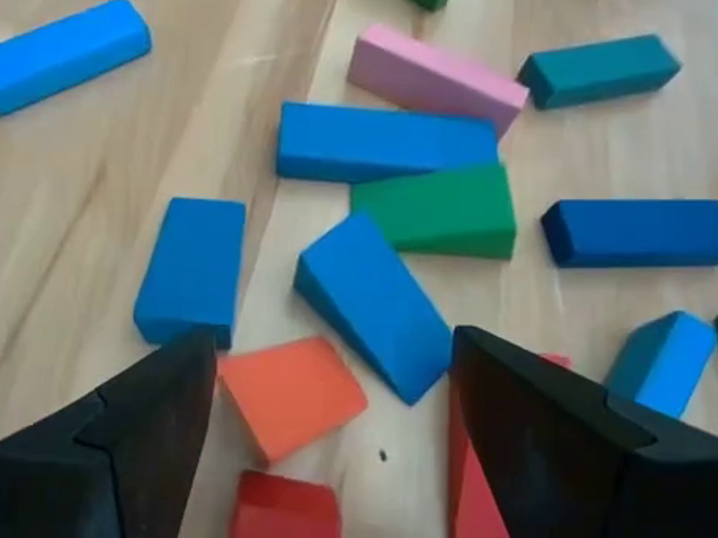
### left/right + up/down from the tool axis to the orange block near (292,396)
Left: 9 mm, then down: 32 mm

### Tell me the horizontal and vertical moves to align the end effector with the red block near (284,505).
Left: 11 mm, then down: 56 mm

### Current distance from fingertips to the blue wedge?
64 mm

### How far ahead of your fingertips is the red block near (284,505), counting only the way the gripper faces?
9 mm

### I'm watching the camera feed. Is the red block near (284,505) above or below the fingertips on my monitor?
Below

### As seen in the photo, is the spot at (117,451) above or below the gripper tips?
Below

